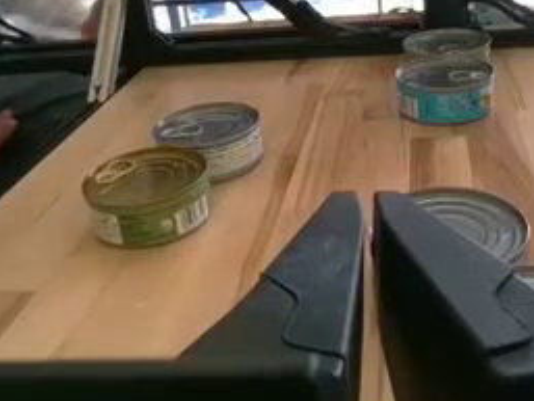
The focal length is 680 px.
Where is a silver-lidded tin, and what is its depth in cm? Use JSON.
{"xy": [447, 88], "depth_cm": 55.8}
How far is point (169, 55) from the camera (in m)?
0.811
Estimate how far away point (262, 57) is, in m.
0.792
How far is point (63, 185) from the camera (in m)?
0.534
